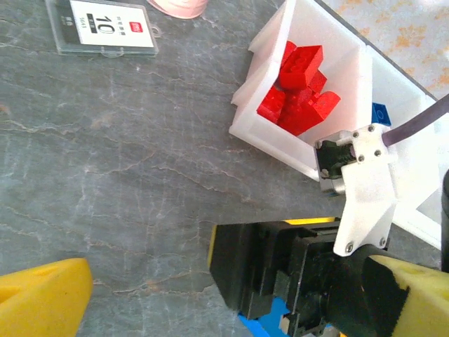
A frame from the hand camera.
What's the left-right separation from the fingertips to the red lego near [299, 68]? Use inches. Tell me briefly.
Looks like 3.4 in right.
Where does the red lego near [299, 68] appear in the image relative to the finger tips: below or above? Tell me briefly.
The red lego near [299, 68] appears above the finger tips in the image.
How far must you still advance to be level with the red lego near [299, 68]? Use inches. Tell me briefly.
Roughly 10.5 in.
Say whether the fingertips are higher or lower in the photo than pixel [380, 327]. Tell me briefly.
In the photo, the fingertips appear higher than pixel [380, 327].
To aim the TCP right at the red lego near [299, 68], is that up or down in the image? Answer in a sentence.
I'd say up.
